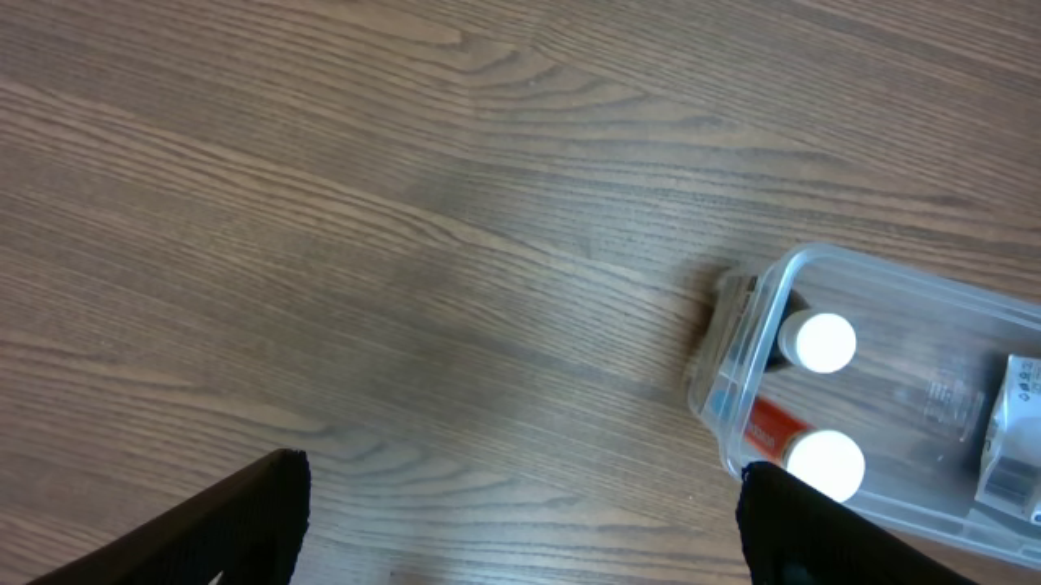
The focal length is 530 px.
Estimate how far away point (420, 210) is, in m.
0.360
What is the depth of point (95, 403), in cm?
36.0
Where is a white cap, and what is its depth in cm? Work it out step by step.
Position in the image: (825, 463)
Edge pixels: (795, 440), (861, 480)
Size in the image = √((861 - 795)² + (480 - 440)²) = 77 px
True size ≈ 3.6 cm
Distance = focal length × true size / size in the image = 530 × 3.6 / 77 = 24.8 cm
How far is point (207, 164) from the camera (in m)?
0.354
